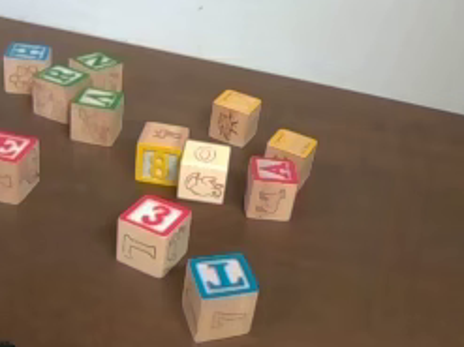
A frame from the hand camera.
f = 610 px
<question>Suppose the wooden cube at (2, 156) gets towed away from the red-faced cube at (275, 177). Which side of the wooden cube at (2, 156) is at the back, right or left?
[1] left
[2] right</question>
<answer>2</answer>
<question>If a cursor moved straight across the picture from left to right, would it pass the wooden cube at (2, 156) before the red-faced cube at (275, 177)?
[1] no
[2] yes</question>
<answer>2</answer>
